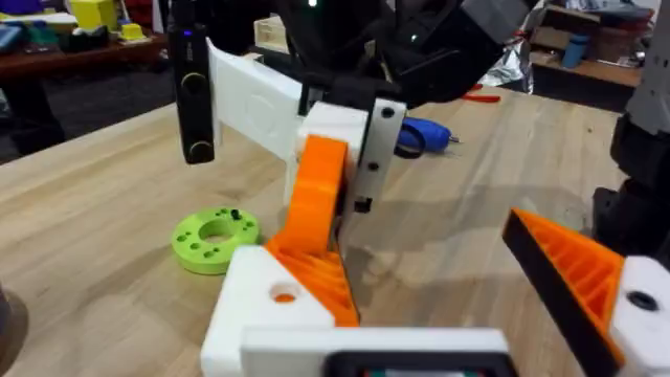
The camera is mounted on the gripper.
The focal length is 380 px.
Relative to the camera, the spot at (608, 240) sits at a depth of 0.425 metres.
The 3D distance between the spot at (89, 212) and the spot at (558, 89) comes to 1.987 metres.
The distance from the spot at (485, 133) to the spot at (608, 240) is 0.303 metres.
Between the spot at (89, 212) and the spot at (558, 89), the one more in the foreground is the spot at (89, 212).
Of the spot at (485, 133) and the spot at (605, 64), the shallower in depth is the spot at (485, 133).
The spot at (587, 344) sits 0.105 metres from the camera.
